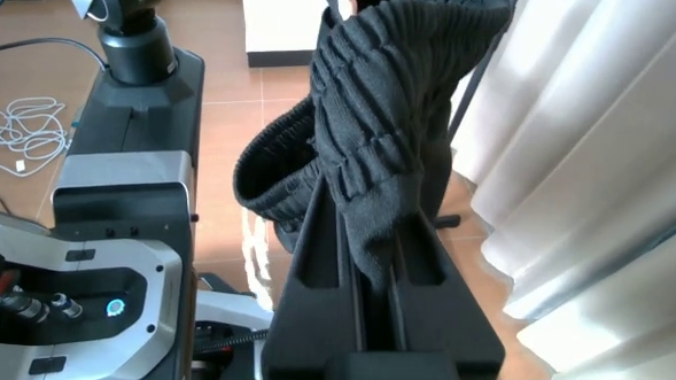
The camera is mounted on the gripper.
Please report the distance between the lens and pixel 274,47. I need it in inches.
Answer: 66.8
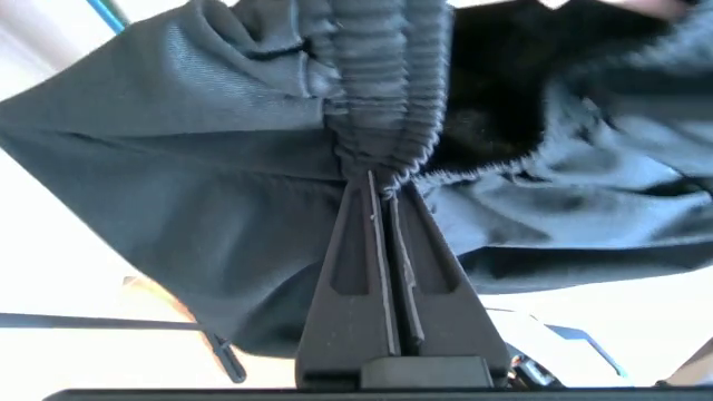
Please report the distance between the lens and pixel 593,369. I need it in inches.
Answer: 31.3
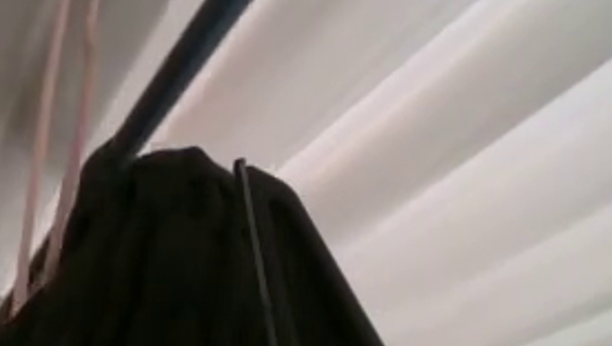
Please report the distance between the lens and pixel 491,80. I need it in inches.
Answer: 28.3
